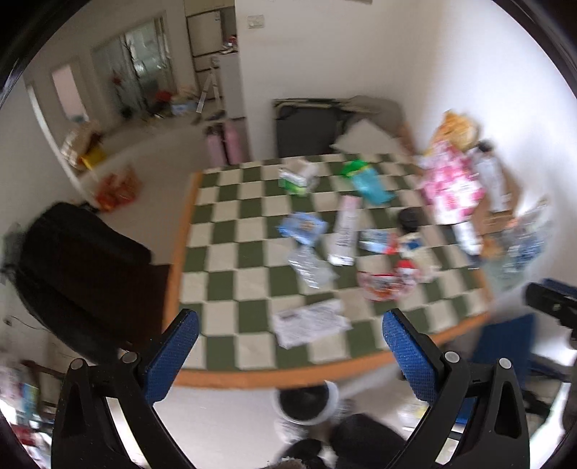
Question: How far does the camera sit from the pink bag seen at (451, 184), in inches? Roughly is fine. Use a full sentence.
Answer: The z-distance from the camera to the pink bag seen at (451, 184) is 20in.

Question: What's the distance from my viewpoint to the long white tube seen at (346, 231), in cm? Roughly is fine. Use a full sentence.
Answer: The distance between the lens and the long white tube seen at (346, 231) is 56cm.

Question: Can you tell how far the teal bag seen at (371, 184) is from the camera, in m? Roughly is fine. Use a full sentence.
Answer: The teal bag seen at (371, 184) sits 0.64m from the camera.

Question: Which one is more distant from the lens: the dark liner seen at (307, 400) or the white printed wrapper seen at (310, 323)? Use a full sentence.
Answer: Between the dark liner seen at (307, 400) and the white printed wrapper seen at (310, 323), the greater distance from the camera belongs to the dark liner.

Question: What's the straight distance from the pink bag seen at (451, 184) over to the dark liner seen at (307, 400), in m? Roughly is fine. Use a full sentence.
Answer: The distance separating the pink bag seen at (451, 184) and the dark liner seen at (307, 400) is roughly 1.04m.

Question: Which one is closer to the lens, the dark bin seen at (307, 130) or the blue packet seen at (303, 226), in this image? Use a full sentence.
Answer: In the depth comparison of the dark bin seen at (307, 130) and the blue packet seen at (303, 226), the closer one is the blue packet.

